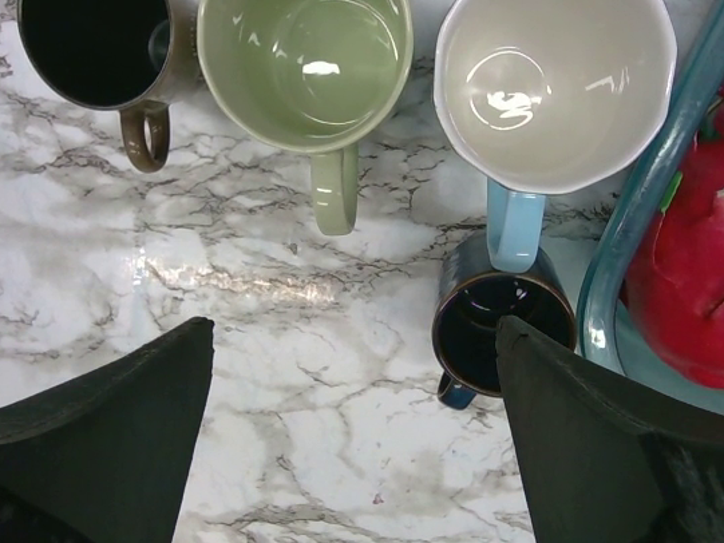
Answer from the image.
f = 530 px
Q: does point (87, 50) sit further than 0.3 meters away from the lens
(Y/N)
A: N
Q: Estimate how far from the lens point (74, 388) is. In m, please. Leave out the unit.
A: 0.10
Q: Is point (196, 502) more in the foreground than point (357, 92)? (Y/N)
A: N
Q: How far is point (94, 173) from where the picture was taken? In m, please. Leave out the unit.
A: 0.32
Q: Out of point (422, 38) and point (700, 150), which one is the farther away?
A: point (422, 38)
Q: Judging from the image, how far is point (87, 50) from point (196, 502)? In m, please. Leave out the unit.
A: 0.30
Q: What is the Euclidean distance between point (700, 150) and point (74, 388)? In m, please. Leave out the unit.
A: 0.26
